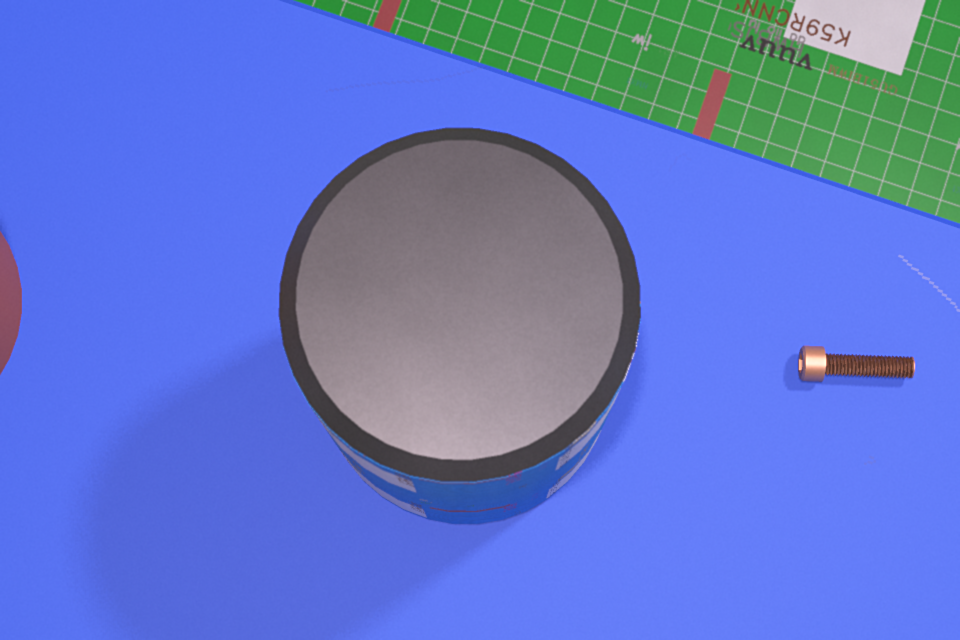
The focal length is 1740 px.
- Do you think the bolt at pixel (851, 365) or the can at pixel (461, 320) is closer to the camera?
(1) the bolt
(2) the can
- (2) the can
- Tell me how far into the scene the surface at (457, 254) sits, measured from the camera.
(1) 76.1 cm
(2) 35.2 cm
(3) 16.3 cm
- (2) 35.2 cm
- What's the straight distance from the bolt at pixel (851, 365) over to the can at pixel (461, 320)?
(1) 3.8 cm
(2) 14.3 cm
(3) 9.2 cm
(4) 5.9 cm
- (2) 14.3 cm
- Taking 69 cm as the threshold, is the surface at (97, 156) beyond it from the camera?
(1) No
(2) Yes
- (1) No
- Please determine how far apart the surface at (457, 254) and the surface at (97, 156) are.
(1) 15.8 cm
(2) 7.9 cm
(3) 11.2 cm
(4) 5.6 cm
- (1) 15.8 cm
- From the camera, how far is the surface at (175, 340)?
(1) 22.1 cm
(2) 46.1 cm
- (2) 46.1 cm
